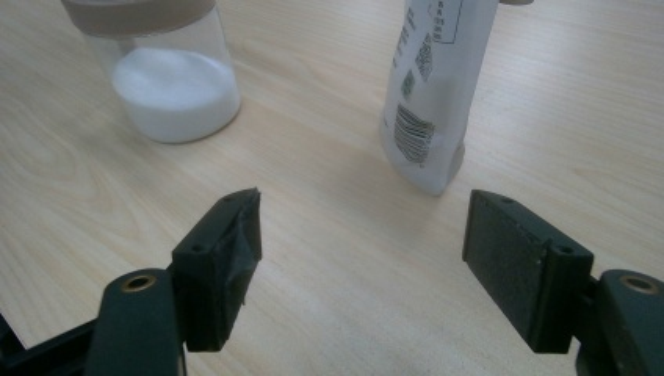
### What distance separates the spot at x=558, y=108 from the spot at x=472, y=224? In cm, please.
20.9 centimeters.

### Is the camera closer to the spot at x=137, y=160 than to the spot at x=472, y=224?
No.

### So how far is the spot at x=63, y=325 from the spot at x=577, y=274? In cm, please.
20.9 centimeters.

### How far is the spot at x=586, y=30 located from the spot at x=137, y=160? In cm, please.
40.6 centimeters.

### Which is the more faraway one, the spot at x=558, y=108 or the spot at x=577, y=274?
The spot at x=558, y=108.

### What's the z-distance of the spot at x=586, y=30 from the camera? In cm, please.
31.9 centimeters.

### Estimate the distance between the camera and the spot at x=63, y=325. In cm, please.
16.3 centimeters.

